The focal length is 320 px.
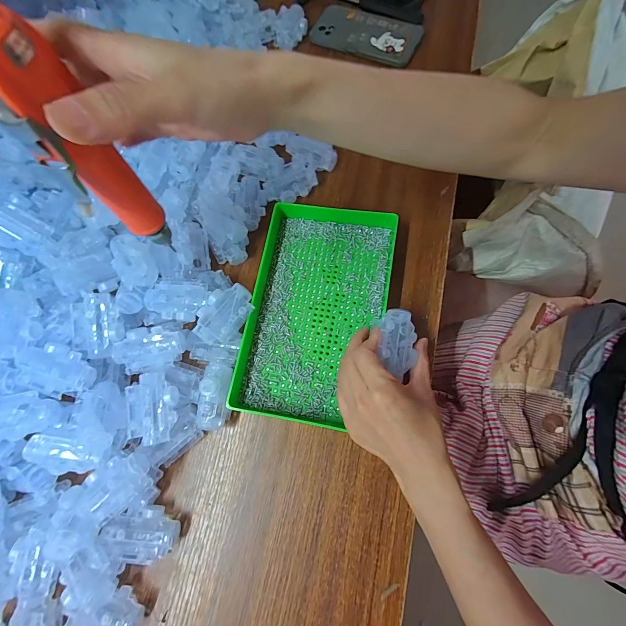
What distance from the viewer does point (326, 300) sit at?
37.1cm

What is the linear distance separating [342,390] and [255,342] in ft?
0.388

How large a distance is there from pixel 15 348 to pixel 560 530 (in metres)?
0.609

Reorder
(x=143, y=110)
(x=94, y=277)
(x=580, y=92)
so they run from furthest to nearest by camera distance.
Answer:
(x=580, y=92) > (x=94, y=277) > (x=143, y=110)

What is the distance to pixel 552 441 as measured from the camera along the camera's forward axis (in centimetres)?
35.3

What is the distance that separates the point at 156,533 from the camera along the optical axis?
1.008 feet

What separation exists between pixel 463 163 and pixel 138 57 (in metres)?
0.250

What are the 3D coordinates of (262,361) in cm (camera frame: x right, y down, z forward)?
(-5.6, 5.4, 35.6)

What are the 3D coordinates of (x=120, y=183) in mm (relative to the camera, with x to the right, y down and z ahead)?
(-147, -99, 243)

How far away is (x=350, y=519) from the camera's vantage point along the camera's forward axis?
1.038 ft

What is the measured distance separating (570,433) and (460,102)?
0.346 metres

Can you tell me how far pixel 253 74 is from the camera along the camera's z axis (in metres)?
0.179

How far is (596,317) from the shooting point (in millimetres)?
382

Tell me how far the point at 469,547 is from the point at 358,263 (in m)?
0.284

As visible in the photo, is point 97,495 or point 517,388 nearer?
point 97,495

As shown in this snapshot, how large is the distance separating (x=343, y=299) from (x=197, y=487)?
25.9 centimetres

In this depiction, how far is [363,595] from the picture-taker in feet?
0.977

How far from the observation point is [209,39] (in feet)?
1.591

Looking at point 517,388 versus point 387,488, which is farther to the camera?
point 517,388

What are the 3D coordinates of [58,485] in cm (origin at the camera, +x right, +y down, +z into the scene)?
(-27.1, 18.4, 33.7)

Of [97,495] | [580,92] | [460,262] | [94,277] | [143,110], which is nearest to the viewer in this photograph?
[143,110]

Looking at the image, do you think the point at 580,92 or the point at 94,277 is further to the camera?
the point at 580,92

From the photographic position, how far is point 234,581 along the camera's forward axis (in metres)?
0.311
